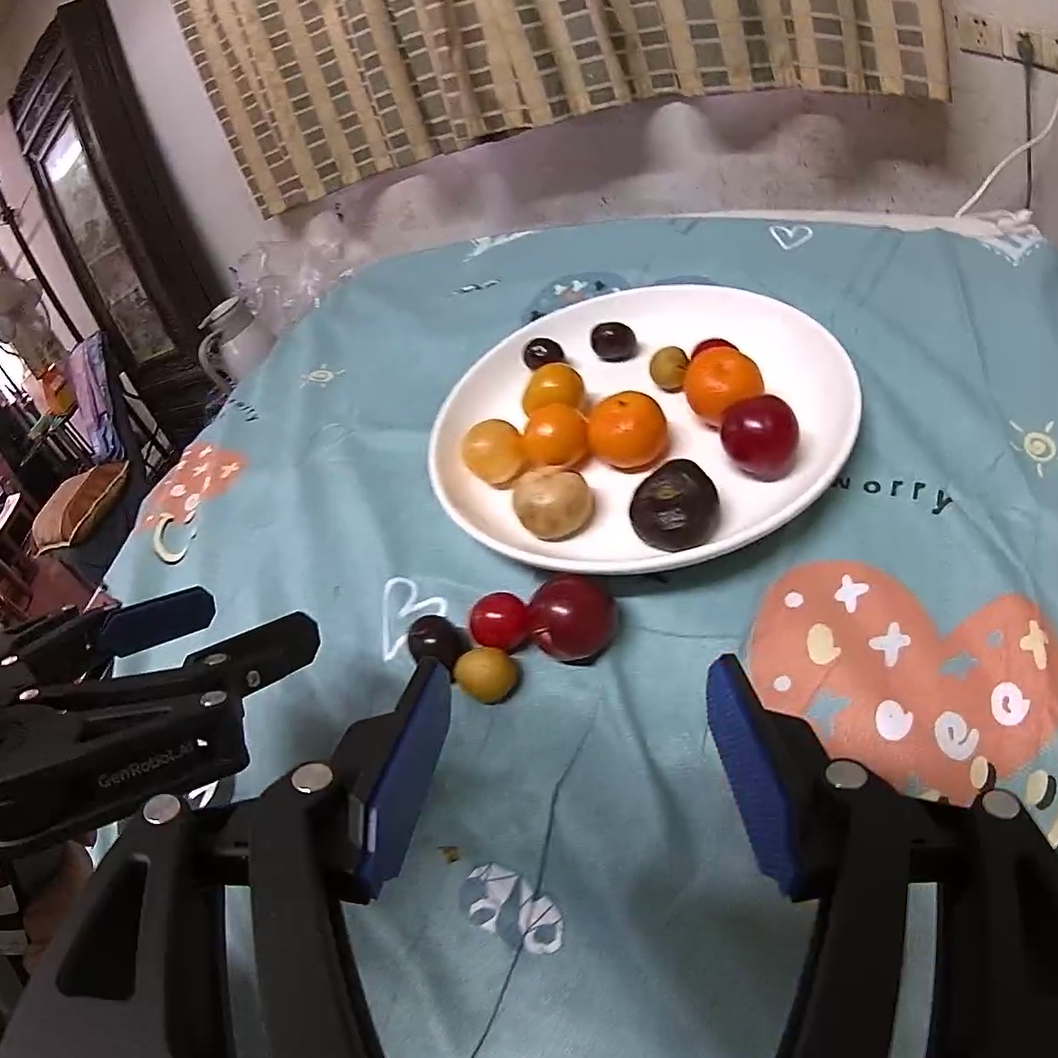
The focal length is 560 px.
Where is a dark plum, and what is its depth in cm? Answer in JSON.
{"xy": [435, 636], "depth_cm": 25.1}
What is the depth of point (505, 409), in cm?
37.0
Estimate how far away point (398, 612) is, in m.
0.29
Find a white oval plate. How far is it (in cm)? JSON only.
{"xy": [824, 361], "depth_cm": 30.1}
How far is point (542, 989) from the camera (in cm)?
15.7
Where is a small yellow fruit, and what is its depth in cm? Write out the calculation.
Location: (486, 675)
Endpoints: (461, 658), (513, 690)
Size in the image = √((513 − 461)² + (690 − 658)²) = 61 px
True size ≈ 2.8 cm
Distance = focal length × true size ÷ size in the image = 560 × 2.8 ÷ 61 = 25.7 cm
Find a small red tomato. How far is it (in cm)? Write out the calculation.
Location: (498, 618)
Endpoints: (469, 612), (531, 629)
Size in the image = √((531 − 469)² + (629 − 612)²) = 64 px
True size ≈ 3.1 cm
Distance = focal length × true size ÷ size in the image = 560 × 3.1 ÷ 64 = 27.1 cm
